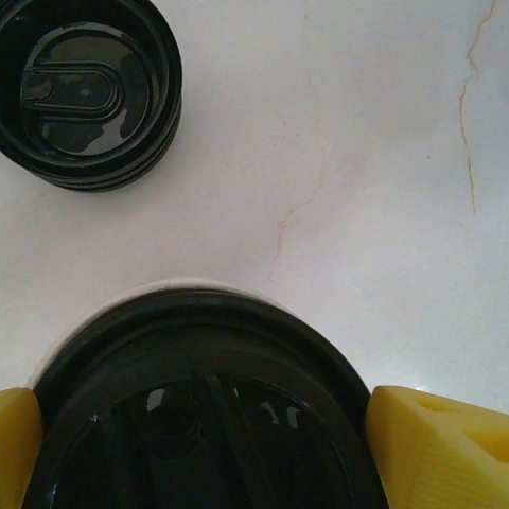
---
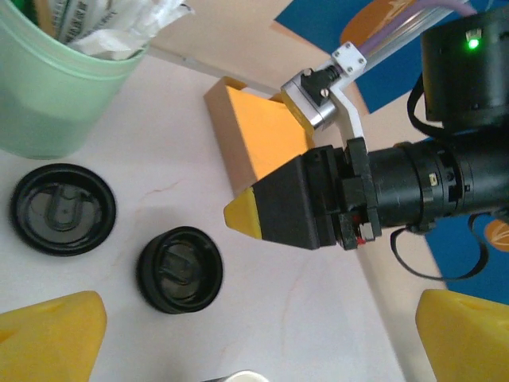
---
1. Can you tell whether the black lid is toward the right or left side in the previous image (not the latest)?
Left
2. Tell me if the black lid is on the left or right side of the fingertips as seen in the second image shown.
Left
